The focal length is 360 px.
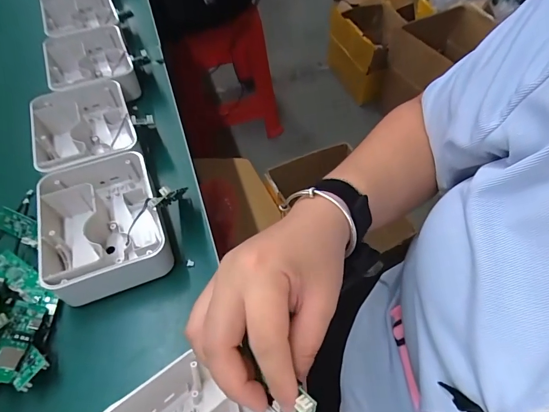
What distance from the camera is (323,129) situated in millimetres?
1445

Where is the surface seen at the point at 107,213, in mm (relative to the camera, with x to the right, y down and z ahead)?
(-167, 7, 359)

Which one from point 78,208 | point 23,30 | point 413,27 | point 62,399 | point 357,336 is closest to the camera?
point 62,399

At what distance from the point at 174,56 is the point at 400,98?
88.0 centimetres

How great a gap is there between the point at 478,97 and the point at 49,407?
0.384 metres

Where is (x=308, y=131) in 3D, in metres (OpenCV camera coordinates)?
(0.136, -0.301, 1.444)

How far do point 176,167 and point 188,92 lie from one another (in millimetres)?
865

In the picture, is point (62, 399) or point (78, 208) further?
point (78, 208)

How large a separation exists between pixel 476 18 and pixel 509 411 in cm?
152.0

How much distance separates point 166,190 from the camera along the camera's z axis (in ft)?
1.007

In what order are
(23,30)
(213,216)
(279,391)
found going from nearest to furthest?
1. (279,391)
2. (23,30)
3. (213,216)

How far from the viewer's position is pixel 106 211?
1.175 feet

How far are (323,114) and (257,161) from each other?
0.327 meters

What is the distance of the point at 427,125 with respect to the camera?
328mm

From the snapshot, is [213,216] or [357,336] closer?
[357,336]

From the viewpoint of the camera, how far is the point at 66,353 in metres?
0.292

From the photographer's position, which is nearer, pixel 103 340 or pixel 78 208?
pixel 103 340

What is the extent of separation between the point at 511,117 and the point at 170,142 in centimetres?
34.7

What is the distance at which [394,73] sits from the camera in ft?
4.358

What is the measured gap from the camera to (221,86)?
154.6cm

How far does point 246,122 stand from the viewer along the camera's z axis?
1354 millimetres

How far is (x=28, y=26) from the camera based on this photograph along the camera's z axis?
0.508m

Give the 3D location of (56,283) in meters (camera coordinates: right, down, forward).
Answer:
(-0.170, 0.061, 0.281)
